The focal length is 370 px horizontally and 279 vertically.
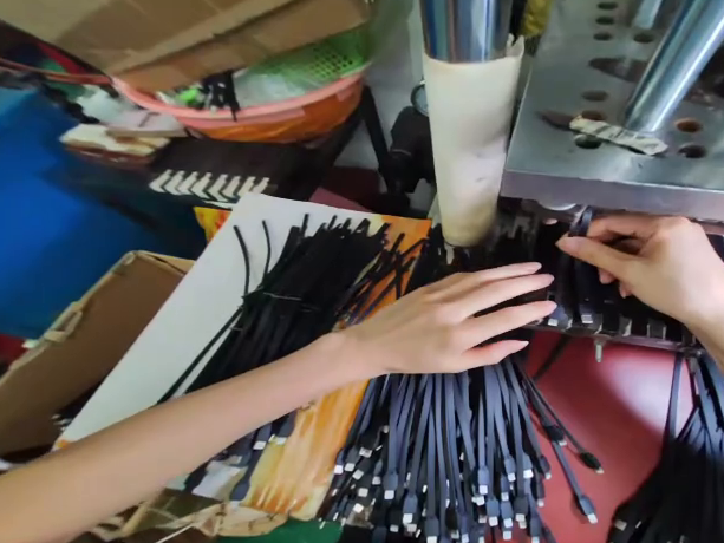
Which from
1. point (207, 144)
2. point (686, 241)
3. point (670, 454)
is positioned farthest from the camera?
point (207, 144)

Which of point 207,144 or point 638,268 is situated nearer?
point 638,268

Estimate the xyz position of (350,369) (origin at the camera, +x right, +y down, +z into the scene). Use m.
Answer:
(-0.007, 0.095, 0.274)

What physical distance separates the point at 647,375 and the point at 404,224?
0.334 metres

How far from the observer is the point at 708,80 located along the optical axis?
19.3cm

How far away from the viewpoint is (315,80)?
58.1cm

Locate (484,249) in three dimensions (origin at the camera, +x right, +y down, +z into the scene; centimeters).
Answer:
(13.7, -3.4, 40.1)

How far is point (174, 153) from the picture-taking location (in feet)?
2.263

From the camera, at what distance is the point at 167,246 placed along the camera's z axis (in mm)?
1010

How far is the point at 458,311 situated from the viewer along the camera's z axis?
0.249m

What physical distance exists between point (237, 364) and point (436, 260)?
0.772 ft

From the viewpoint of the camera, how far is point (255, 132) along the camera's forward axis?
1.971ft

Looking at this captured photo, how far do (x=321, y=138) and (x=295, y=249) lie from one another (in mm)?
310

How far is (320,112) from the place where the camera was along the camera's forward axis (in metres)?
0.596

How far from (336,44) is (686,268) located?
0.553 metres

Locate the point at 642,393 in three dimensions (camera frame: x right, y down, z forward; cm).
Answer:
(25.9, 15.1, 28.4)

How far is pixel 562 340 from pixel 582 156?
0.805ft

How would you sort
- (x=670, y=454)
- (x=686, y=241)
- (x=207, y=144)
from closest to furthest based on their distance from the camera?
(x=686, y=241), (x=670, y=454), (x=207, y=144)

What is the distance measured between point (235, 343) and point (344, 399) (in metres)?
0.120

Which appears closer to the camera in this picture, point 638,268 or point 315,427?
point 638,268

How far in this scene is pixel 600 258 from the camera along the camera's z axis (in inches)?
9.07

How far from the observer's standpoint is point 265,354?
359 millimetres
